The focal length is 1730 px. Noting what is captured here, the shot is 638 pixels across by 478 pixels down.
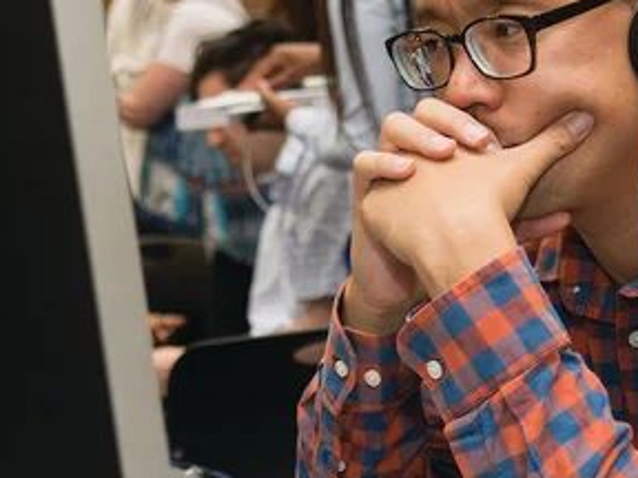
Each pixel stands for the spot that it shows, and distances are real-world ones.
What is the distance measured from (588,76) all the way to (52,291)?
0.65 metres

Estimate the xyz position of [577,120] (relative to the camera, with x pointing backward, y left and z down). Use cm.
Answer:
(-131, -19, -9)

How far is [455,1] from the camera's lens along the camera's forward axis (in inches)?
52.3

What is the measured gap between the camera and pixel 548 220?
1335 millimetres

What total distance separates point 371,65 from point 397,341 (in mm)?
1365

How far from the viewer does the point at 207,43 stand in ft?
12.6

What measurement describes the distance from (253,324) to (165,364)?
2.37ft

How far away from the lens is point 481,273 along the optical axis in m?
1.16

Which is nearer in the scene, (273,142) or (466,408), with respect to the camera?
(466,408)

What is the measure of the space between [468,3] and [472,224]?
0.68 feet

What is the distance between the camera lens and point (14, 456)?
0.81 meters

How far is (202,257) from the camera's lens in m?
3.24

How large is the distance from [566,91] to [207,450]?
122cm

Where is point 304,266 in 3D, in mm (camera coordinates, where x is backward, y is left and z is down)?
(-3001, 25, 48)

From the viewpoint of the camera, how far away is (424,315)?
1.18m

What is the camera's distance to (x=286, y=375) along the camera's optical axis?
7.91ft

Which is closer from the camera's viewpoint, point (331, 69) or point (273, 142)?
point (331, 69)

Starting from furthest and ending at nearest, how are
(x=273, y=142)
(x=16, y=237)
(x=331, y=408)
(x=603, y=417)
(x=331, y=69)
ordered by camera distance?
1. (x=273, y=142)
2. (x=331, y=69)
3. (x=331, y=408)
4. (x=603, y=417)
5. (x=16, y=237)

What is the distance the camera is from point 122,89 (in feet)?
14.6

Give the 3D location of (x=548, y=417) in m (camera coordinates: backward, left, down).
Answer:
(-1.13, -0.15, 0.12)

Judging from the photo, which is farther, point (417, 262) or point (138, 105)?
point (138, 105)

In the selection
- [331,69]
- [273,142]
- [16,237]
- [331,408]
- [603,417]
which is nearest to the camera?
[16,237]
